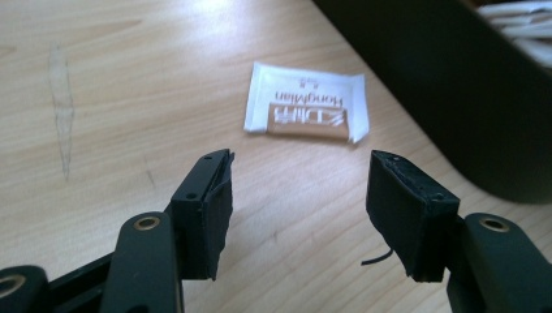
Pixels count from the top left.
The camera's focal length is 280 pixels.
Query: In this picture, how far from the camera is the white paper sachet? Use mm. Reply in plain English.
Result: In this image, the depth of the white paper sachet is roughly 160 mm.
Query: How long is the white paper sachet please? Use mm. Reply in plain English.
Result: Along its longest axis, the white paper sachet measures 68 mm.
